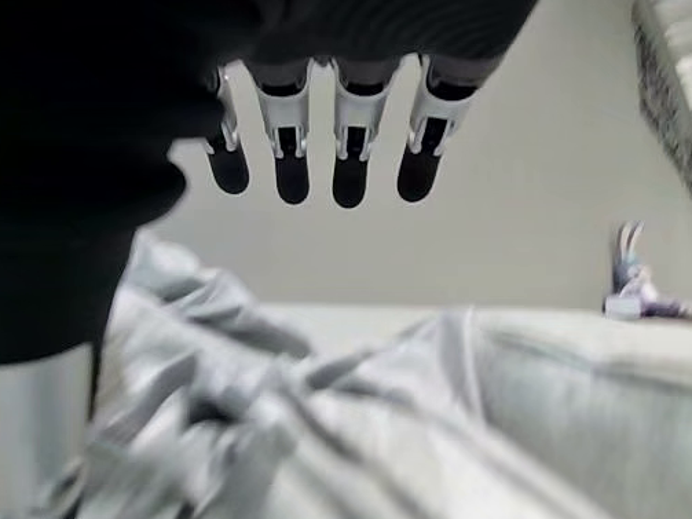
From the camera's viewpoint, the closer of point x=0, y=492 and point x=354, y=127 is point x=0, y=492.
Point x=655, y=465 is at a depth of 22.0cm.
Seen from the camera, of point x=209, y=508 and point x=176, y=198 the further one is point x=209, y=508.
